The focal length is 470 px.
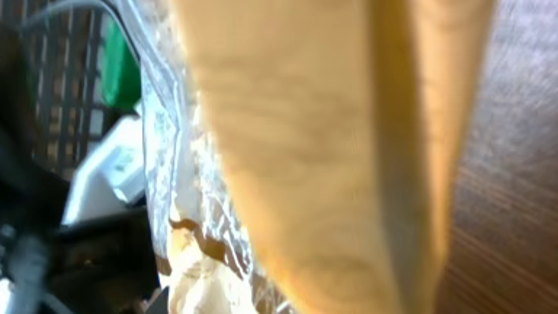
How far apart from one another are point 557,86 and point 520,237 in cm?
4.8

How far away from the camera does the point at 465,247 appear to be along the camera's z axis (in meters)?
0.171

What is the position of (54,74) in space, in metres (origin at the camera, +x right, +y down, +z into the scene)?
(-0.236, -0.086, 0.479)

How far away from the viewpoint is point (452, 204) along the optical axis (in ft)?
0.579

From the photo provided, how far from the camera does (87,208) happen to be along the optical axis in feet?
0.748

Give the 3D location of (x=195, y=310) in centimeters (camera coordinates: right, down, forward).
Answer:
(-1.3, 2.4, 7.4)

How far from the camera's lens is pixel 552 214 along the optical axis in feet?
0.481

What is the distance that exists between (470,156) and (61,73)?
440 millimetres

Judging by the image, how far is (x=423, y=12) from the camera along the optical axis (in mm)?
173

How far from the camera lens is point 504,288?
158 mm

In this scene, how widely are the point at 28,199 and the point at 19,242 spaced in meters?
0.023

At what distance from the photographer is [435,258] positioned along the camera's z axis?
17.7 centimetres

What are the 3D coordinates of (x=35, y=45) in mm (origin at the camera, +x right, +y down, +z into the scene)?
(-249, -114, 463)

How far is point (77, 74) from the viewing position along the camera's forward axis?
49.4cm

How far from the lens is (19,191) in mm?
232

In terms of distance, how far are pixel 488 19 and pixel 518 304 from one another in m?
0.096

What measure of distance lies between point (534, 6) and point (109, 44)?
0.849 ft

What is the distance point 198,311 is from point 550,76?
132 mm
